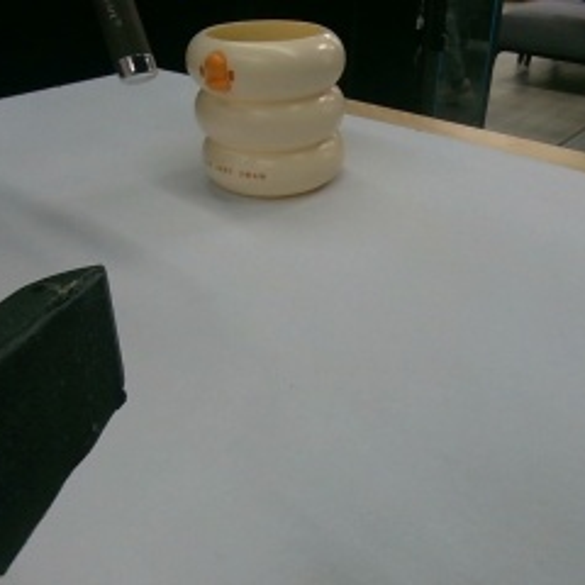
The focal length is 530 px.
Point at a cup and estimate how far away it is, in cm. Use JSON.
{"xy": [262, 64], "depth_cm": 31.0}
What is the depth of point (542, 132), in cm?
263.4
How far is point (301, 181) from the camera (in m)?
0.359
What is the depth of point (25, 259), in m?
0.302
